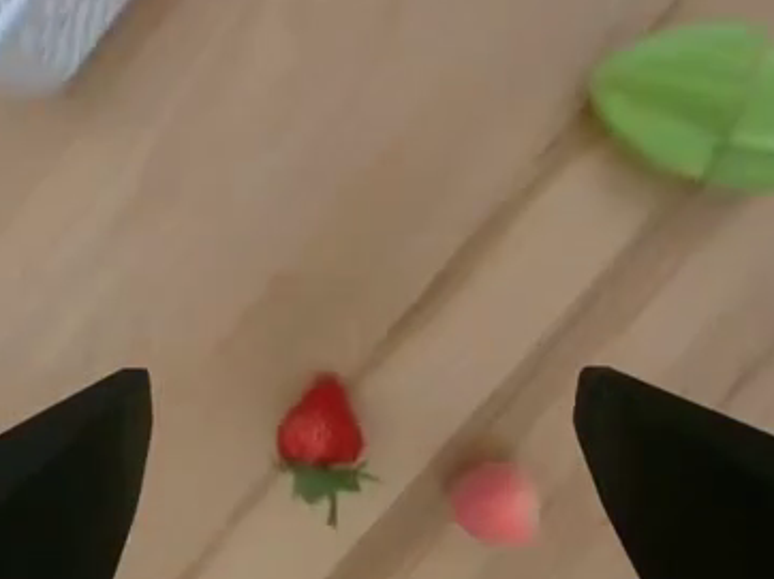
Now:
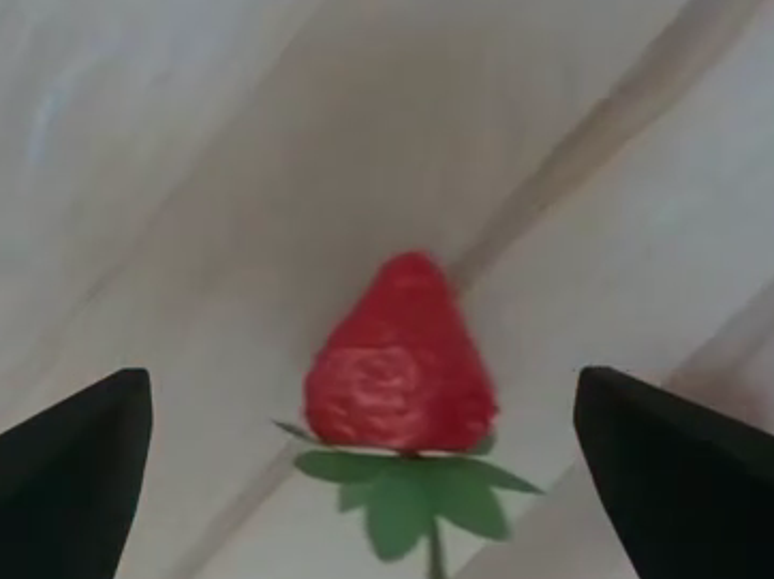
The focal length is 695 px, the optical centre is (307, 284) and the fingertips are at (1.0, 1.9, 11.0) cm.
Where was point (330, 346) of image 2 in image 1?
[288, 413]
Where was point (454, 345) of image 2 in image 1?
[345, 419]
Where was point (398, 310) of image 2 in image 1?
[321, 400]
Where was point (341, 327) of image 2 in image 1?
[293, 405]
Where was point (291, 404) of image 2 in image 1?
[269, 442]
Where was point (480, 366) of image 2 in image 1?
[358, 430]
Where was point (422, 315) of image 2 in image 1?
[331, 403]
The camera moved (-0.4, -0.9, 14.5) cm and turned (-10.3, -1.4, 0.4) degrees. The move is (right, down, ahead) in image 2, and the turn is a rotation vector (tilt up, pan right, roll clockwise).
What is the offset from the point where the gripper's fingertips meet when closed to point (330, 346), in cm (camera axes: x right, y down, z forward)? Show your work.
In image 1: (288, 413)
Lens distortion: small
Corrected for the turn = (288, 413) rotated by (10.3, 1.4, -0.4) degrees = (306, 287)
Shift in y = 287 - 346 = -59 px
Pixels from centre = 287 - 284 = 3 px
Depth = (focal length × move down - pixels from centre × move ahead) / shift = (695 × (-0.9) - 3 × 14.5) / (-59) = (-625.5 - 43.5) / (-59) = -669 / (-59) = 11.3 cm
Right of the camera = (x - centre x) × depth / focal length = (330 - 307) × 11.3 / 695 = 0.4 cm
Down from the camera = (y - centre y) × depth / focal length = (346 - 284) × 11.3 / 695 = 1.0 cm
Offset = (right, down, depth) - fingertips = (0.4, 1.0, 11.3) - (1.0, 1.9, 11.0) = (-0.6, -0.9, 0.3) cm
Is that point where the fingertips would close? maybe
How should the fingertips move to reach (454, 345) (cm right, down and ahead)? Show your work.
In image 1: (345, 419)
Lens distortion: small
Corrected for the turn = (345, 419) rotated by (10.3, 1.4, -0.4) degrees = (362, 292)
Shift in x = 362 - 454 = -92 px
Pixels from centre = 362 - 307 = 55 px
Depth = (focal length × move right - pixels from centre × move ahead) / shift = (695 × (-0.4) - 55 × 14.5) / (-92) = (-278 - 797.5) / (-92) = -1075.5 / (-92) = 11.7 cm
Right of the camera = (x - centre x) × depth / focal length = (454 - 307) × 11.7 / 695 = 2.5 cm
Down from the camera = (y - centre y) × depth / focal length = (345 - 284) × 11.7 / 695 = 1.0 cm
Offset = (right, down, depth) - fingertips = (2.5, 1.0, 11.7) - (1.0, 1.9, 11.0) = (1.5, -0.9, 0.7) cm
Is that point where the fingertips would close? maybe
